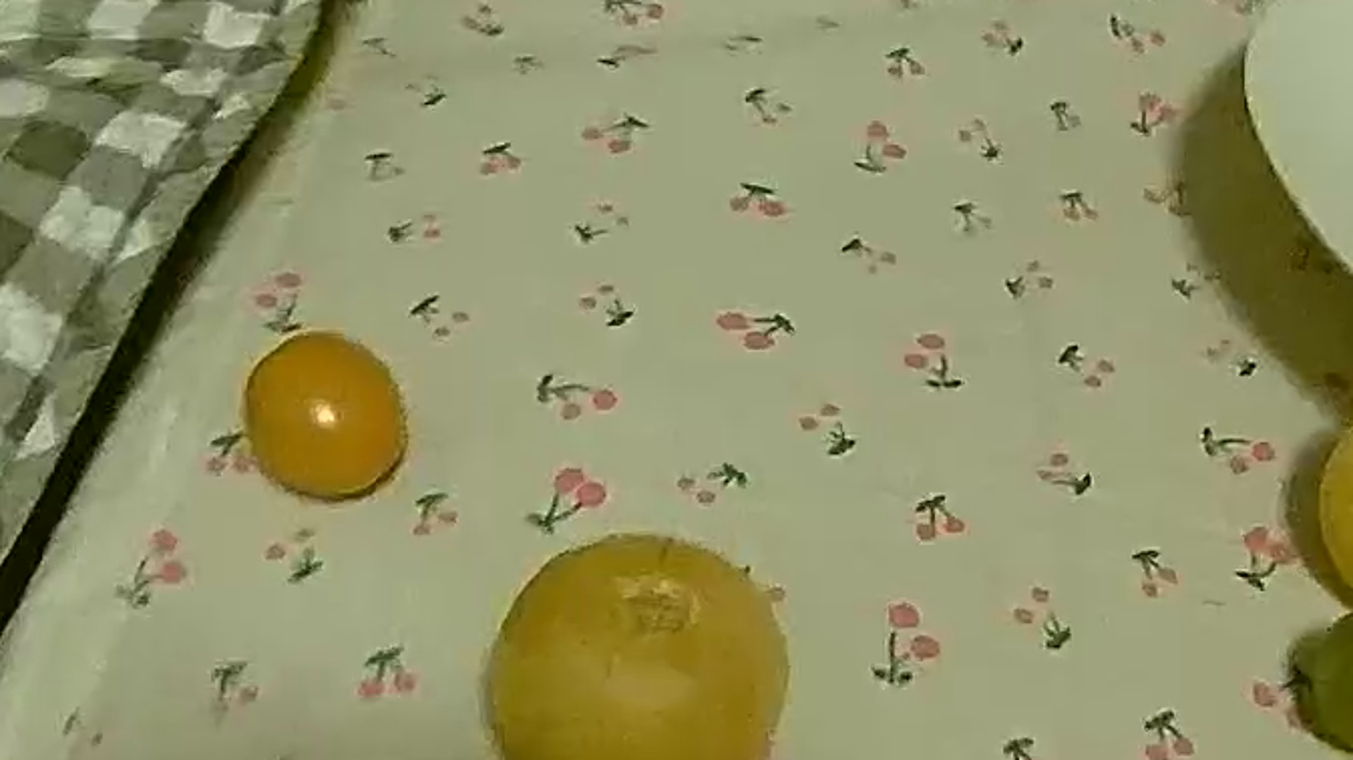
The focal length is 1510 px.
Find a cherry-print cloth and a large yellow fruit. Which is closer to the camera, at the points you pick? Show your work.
Cherry-print cloth: at (921, 292), depth: about 34.4 cm
Large yellow fruit: at (632, 690), depth: about 24.0 cm
Compare the depths: 24.0 < 34.4
Closer: large yellow fruit
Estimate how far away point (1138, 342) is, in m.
0.328
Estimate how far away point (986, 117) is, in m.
0.386
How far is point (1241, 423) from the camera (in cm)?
31.0
